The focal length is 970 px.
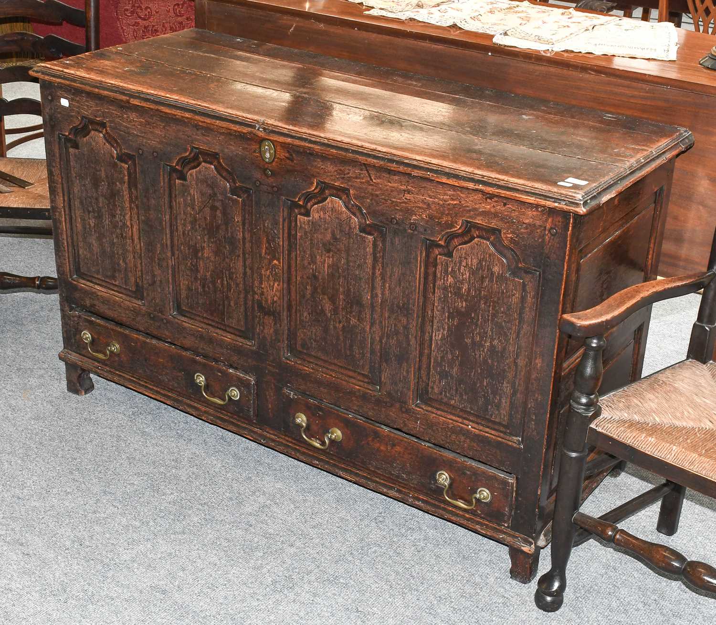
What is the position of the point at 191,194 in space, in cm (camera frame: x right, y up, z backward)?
(-41, 29, -240)

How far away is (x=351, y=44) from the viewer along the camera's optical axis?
278 centimetres

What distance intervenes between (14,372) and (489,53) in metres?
1.72

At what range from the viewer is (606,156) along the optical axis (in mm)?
2031

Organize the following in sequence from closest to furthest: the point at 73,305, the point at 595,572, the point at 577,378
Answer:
the point at 577,378 → the point at 595,572 → the point at 73,305

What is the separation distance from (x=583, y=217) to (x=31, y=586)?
4.80ft

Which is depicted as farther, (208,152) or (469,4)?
(469,4)

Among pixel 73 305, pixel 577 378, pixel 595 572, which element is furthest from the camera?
pixel 73 305

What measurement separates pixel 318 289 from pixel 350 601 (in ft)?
2.35

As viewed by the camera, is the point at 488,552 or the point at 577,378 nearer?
the point at 577,378

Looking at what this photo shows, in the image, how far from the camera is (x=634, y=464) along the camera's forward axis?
76.1 inches

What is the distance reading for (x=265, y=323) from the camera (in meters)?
2.40

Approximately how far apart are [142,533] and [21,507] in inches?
13.1

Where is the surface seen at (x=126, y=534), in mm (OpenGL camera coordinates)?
(-566, -543, -2367)

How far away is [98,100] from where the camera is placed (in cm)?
246

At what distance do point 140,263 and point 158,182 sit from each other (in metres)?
0.26

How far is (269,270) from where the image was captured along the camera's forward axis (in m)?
2.34

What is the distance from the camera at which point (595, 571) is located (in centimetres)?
230

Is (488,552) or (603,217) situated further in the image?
(488,552)

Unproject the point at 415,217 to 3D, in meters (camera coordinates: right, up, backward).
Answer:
(0.12, 0.20, -2.05)

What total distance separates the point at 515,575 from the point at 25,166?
79.9 inches

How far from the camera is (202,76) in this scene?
96.8 inches

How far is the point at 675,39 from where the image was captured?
2.54 m
